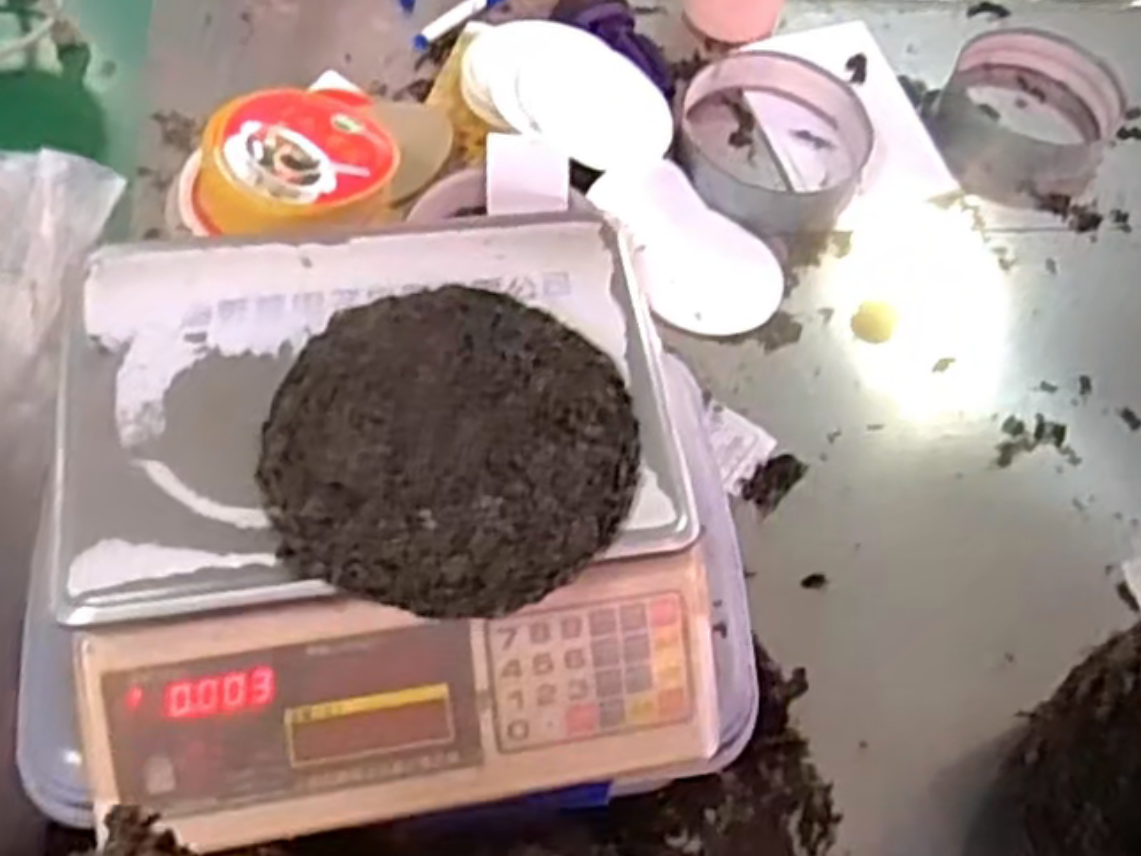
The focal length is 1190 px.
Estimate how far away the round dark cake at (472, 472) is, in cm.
62.4
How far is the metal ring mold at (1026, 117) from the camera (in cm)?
125.7
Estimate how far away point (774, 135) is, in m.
1.130
